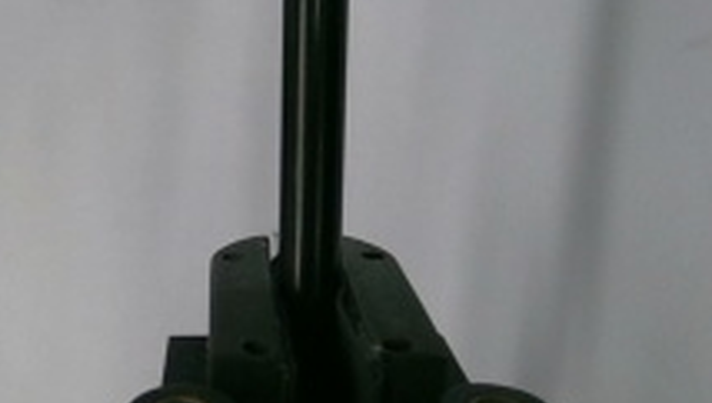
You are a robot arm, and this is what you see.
farther from camera: the spot at pixel [447, 11] or the makeup brush at [314, 108]? spot at pixel [447, 11]
What's the depth to the spot at pixel [331, 288]? Report lengths in m. Round it. Just the number. 0.09
How much farther away does the spot at pixel [98, 271] sit than the spot at pixel [344, 294]? Report lengths in m. Round it. Just the number. 0.11
How far are the spot at pixel [144, 198] and the spot at pixel [447, 11] from each other? Report lengths in m. Round it. Just the number. 0.09
Find the distance between the spot at pixel [114, 188] and the camera. Report lengths in m. Round it. Just the number. 0.20
Is the spot at pixel [144, 198] or the spot at pixel [657, 381] the nearer one? spot at pixel [657, 381]
Distance from the makeup brush at [314, 108] to the spot at pixel [657, 381]? Report lengths in m. Round it. Just the number. 0.09
In three-dimensional space, how far apart are the spot at pixel [114, 188] and the spot at pixel [344, 294]? Report lengths in m. Round it. Just the number. 0.13
